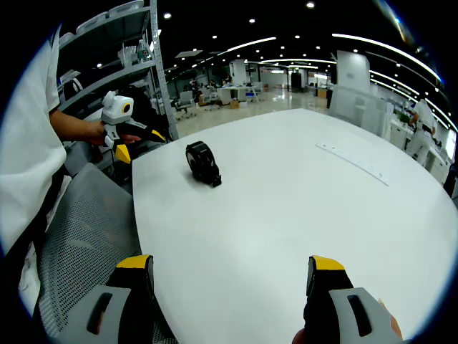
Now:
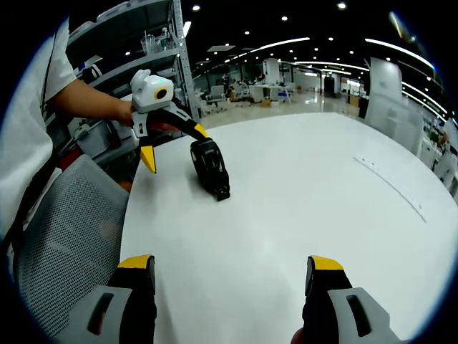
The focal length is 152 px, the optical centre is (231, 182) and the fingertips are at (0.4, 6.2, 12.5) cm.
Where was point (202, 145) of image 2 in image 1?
[196, 147]
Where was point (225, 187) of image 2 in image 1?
[217, 177]
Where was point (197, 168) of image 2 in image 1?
[193, 165]
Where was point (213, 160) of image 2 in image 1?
[207, 157]
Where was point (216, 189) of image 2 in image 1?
[210, 179]
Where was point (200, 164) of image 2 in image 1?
[197, 161]
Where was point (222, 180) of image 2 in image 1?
[214, 172]
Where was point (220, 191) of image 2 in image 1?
[214, 180]
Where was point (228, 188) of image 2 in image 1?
[220, 178]
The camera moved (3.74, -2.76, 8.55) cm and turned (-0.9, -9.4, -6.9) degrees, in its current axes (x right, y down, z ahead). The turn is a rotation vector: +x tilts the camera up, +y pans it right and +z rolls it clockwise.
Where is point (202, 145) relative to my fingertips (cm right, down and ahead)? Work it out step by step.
In image 1: (196, 147)
Lens distortion: small
With the camera's turn undone = (196, 147) rotated by (0.9, 9.4, 6.9) degrees = (226, 143)
Shift in x = 226 - 202 = 24 px
Pixels from centre = 226 - 231 = -5 px
Depth = (focal length * move right - pixels from centre * move ahead) / shift = (152 * 3.74 - (-5) * 8.55) / 24 = (568.48 - (-42.75)) / 24 = 611.23 / 24 = 25.5 cm
Right of the camera ~ -5.1 cm
Down from the camera ~ -6.4 cm
Offset = (right, down, depth) - fingertips = (-5.1, -6.4, 25.5) - (0.4, 6.2, 12.5) = (-5.5, -12.6, 13.0) cm
Is that point where the fingertips would close? no
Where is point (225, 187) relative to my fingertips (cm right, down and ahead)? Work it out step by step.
In image 1: (217, 177)
Lens distortion: small
With the camera's turn undone = (217, 177) rotated by (0.9, 9.4, 6.9) degrees = (243, 174)
Shift in x = 243 - 225 = 18 px
Pixels from centre = 243 - 231 = 12 px
Depth = (focal length * move right - pixels from centre * move ahead) / shift = (152 * 3.74 - 12 * 8.55) / 18 = (568.48 - 102.6) / 18 = 465.88 / 18 = 25.9 cm
Right of the camera ~ -1.1 cm
Down from the camera ~ 1.0 cm
Offset = (right, down, depth) - fingertips = (-1.1, 1.0, 25.9) - (0.4, 6.2, 12.5) = (-1.5, -5.2, 13.4) cm
Is that point where the fingertips would close? no
